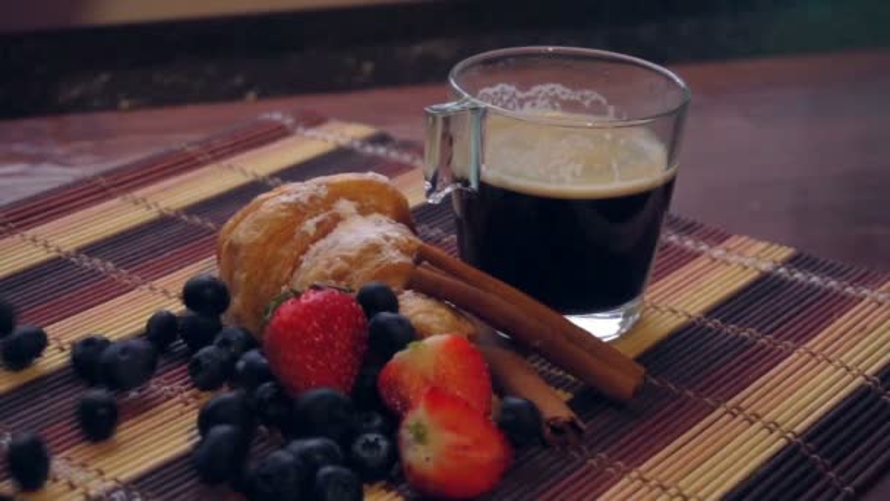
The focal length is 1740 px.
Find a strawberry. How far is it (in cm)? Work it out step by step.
Pixel: (436, 371)
Opposite edges: (378, 377), (488, 371)
Apparent size = √((488 − 378)² + (377 − 371)²) = 110 px
Actual size ≈ 2.7 cm
Depth = focal length × actual size ÷ apparent size = 1740 × 2.7 ÷ 110 = 42.7 cm
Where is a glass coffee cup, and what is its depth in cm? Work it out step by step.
Pixel: (559, 173)
Opposite edges: (515, 50), (618, 334)
Apparent size = √((618 − 515)² + (334 − 50)²) = 302 px
Actual size ≈ 8.1 cm
Depth = focal length × actual size ÷ apparent size = 1740 × 8.1 ÷ 302 = 46.7 cm
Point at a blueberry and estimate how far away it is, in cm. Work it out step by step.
Pixel: (220, 454)
Opposite edges: (202, 481), (237, 428)
Apparent size = √((237 − 202)² + (481 − 428)²) = 64 px
Actual size ≈ 1.5 cm
Depth = focal length × actual size ÷ apparent size = 1740 × 1.5 ÷ 64 = 40.8 cm
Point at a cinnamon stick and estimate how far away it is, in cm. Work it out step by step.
Pixel: (527, 333)
Opposite edges: (413, 271), (633, 391)
Apparent size = √((633 − 413)² + (391 − 271)²) = 251 px
Actual size ≈ 6.5 cm
Depth = focal length × actual size ÷ apparent size = 1740 × 6.5 ÷ 251 = 45.1 cm
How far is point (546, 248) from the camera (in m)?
0.465
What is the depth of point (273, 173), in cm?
57.0
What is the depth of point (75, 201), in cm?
54.1
